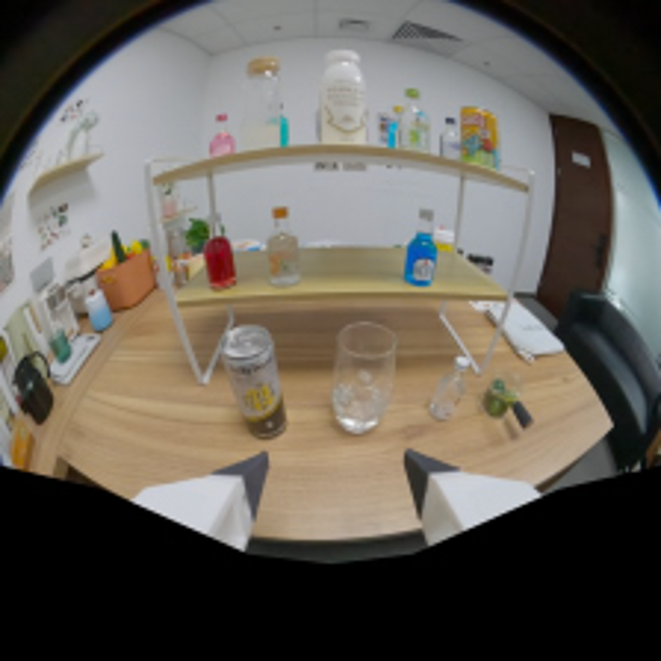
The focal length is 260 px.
Q1. If a printer prints this photo starting from its top edge, which of the pink bottle at [222, 137] or the blue bottle at [420, 258] gets printed first?
(a) the blue bottle
(b) the pink bottle
A1. b

Q2. After turning this image 90 degrees to the right, is the orange pot at [128, 278] in the top or bottom half?
(a) bottom
(b) top
A2. b

Q3. Suppose the wrist-camera picture is spun 180 degrees. Of the pink bottle at [222, 137] or the red bottle at [219, 261], which ends up closer to the image's bottom?
(a) the pink bottle
(b) the red bottle
A3. a

Q4. Shifting the red bottle at [219, 261] which way, left or right in the camera view, would widen the horizontal gap between it and the blue bottle at [420, 258]?
(a) left
(b) right
A4. a

